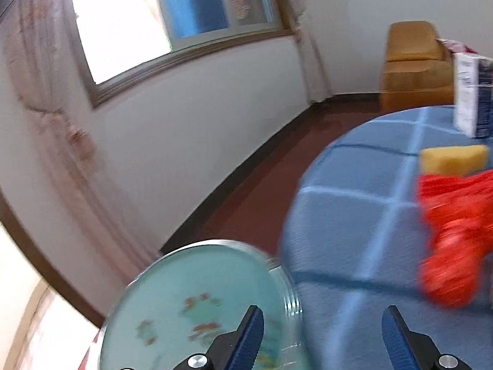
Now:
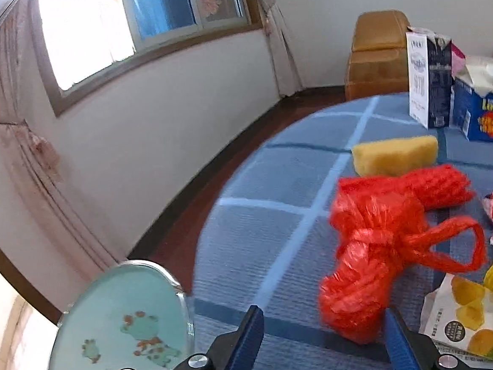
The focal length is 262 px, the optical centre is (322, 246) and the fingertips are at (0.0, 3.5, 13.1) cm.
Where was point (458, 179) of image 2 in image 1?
out of view
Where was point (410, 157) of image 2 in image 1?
[470, 161]
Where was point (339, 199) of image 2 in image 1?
[423, 193]
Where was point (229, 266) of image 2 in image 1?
[331, 242]
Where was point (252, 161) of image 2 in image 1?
[327, 157]
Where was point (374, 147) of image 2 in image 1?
[440, 151]
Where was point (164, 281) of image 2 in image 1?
[246, 259]
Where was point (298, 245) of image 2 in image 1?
[388, 227]
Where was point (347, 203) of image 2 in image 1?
[438, 196]
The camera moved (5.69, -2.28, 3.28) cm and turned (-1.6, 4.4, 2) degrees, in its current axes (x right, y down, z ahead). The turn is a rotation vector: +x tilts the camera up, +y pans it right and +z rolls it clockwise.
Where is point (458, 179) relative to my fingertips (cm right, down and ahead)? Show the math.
In image 1: out of view, so can't triangulate
Estimated depth ≈ 18.4 cm
Right of the camera ≈ 10.9 cm
Down from the camera ≈ -5.3 cm
Offset = (right, down, depth) − fingertips = (10.9, -5.3, 18.4) − (0.0, 3.5, 13.1) = (10.9, -8.8, 5.3) cm
Between the fingers? no
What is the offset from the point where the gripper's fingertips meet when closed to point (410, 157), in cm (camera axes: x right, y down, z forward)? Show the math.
In image 1: (470, 161)
Lens distortion: too large to triangulate
Estimated depth ≈ 21.6 cm
Right of the camera ≈ 8.0 cm
Down from the camera ≈ -8.0 cm
Offset = (right, down, depth) − fingertips = (8.0, -8.0, 21.6) − (0.0, 3.5, 13.1) = (8.0, -11.5, 8.5) cm
Between the fingers? no
